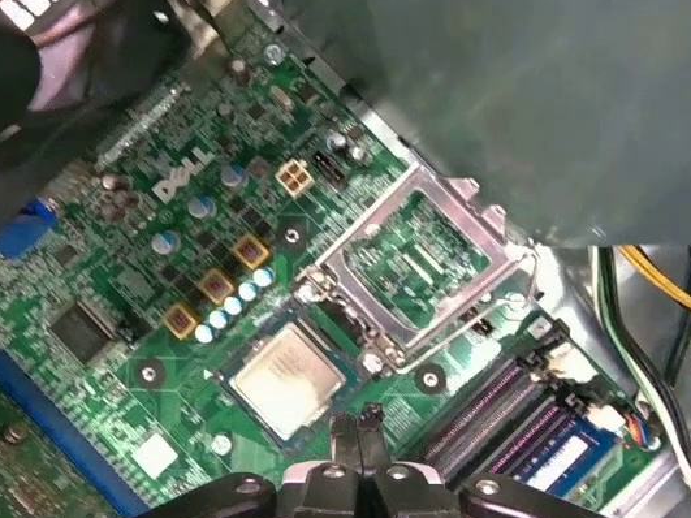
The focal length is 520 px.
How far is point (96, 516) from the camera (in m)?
0.171
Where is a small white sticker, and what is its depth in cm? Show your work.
Location: (154, 453)
Opposite edges: (142, 443), (167, 468)
Apparent span = sqrt((167 - 142)**2 + (468 - 443)**2) = 35 px
Real span ~ 1.3 cm
Depth = focal length * real span / apparent span = 520 * 1.3 / 35 = 19.3 cm
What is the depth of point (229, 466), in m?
0.193
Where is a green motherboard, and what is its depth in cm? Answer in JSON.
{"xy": [119, 270], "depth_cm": 19.6}
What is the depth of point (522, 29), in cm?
9.2
